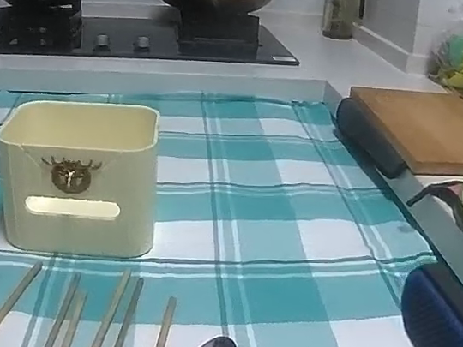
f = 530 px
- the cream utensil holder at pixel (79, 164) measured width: 15.7 cm
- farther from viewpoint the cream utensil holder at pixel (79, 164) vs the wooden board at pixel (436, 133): The wooden board
